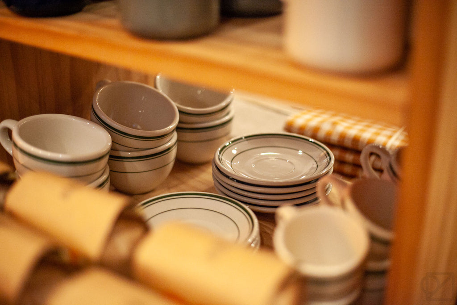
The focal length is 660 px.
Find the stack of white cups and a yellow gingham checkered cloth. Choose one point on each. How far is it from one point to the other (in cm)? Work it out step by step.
Stack of white cups: pixel (137, 134), depth ≈ 78.1 cm
Yellow gingham checkered cloth: pixel (345, 136), depth ≈ 104.7 cm
Offset across the image ≈ 29.3 cm
Depth offset = 104.7 − 78.1 = 26.6 cm
Total distance = √(offset across the image² + depth offset²) = √(29.3² + 26.6²) = 39.6 cm
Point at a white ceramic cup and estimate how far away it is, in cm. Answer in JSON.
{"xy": [366, 210], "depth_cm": 63.8}
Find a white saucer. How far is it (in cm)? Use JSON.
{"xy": [204, 214], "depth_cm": 75.6}
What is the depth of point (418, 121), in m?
0.51
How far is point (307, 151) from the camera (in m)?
0.85
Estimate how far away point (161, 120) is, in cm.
87.5
